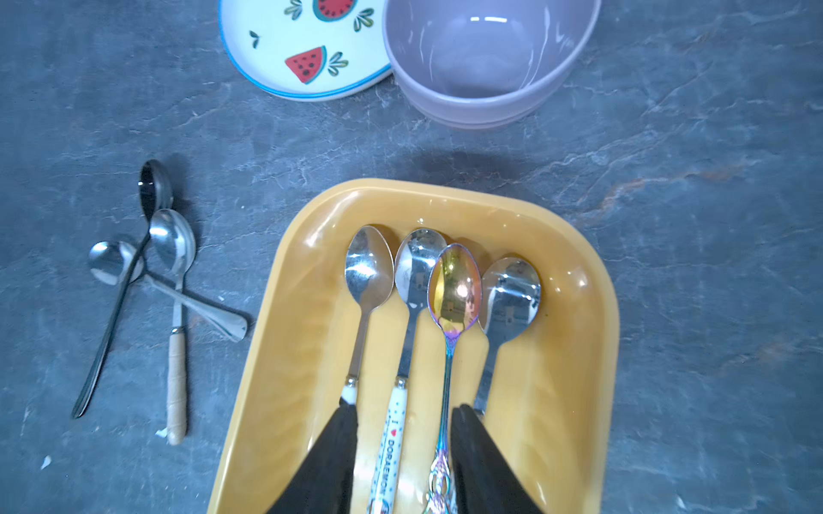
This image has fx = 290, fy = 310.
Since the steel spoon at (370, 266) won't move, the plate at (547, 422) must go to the left in the image to meet it.
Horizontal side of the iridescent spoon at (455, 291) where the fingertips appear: left
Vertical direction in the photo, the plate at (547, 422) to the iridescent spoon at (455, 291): up.
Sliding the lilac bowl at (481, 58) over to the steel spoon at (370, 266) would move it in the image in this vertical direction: down.
